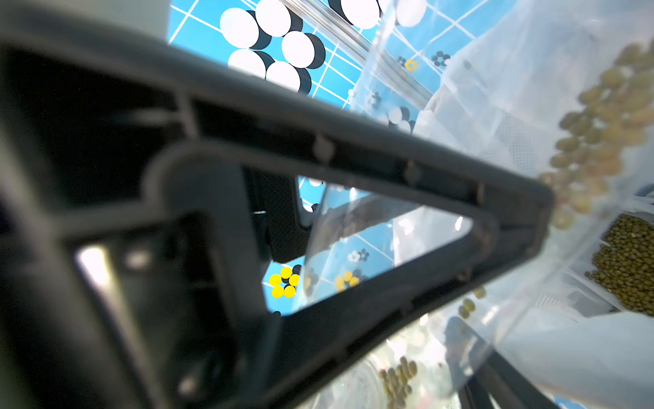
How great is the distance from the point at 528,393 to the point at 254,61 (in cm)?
61.0

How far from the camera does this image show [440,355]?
80 mm

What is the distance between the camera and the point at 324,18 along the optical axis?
52.8 centimetres

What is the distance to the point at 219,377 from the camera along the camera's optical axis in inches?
1.60

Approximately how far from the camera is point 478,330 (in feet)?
0.252

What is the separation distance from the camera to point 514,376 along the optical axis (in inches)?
2.57

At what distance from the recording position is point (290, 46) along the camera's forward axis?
1.720 feet

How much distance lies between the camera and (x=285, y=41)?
1.716ft

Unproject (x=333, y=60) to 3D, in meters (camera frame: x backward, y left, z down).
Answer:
(-0.556, 0.014, -0.318)

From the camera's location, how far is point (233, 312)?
4.1 cm

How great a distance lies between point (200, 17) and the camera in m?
0.483

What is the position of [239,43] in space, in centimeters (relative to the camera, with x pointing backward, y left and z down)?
(-50.0, 22.1, -32.0)

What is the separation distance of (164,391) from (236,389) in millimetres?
11

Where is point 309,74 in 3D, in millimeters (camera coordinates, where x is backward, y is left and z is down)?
(-542, 73, -278)
